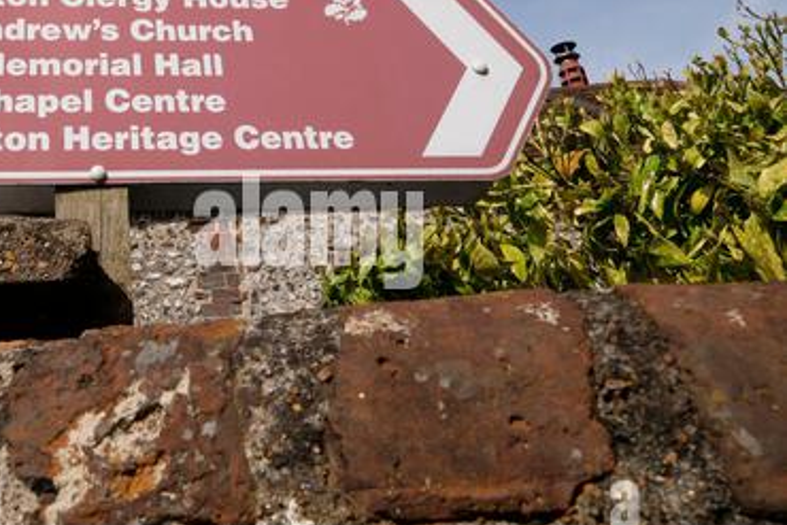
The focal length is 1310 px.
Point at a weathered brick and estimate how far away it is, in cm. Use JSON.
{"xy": [464, 409], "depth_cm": 42.3}
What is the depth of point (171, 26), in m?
0.606
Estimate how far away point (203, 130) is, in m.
0.583
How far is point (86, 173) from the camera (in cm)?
57.1
